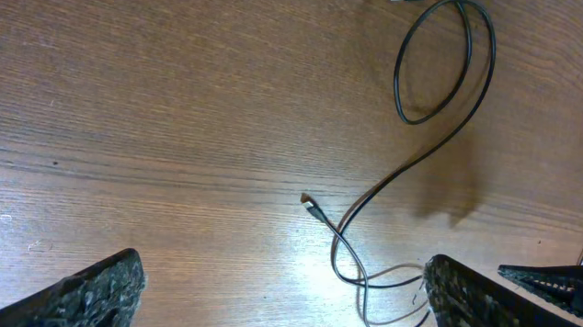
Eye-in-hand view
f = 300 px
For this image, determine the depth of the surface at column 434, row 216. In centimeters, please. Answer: 32.3 centimeters
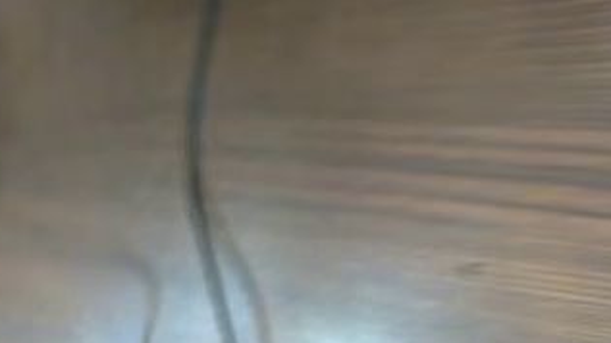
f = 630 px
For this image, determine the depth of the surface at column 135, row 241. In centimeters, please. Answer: 37.1 centimeters
